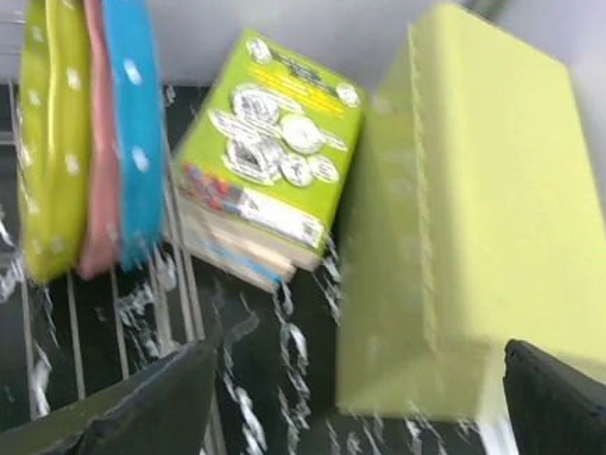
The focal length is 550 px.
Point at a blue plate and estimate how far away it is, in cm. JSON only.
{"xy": [126, 18], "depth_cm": 29.4}
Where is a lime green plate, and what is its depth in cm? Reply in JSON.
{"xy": [55, 67], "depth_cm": 27.8}
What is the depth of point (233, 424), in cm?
43.1
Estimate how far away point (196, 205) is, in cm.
42.5
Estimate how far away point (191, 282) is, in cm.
46.1
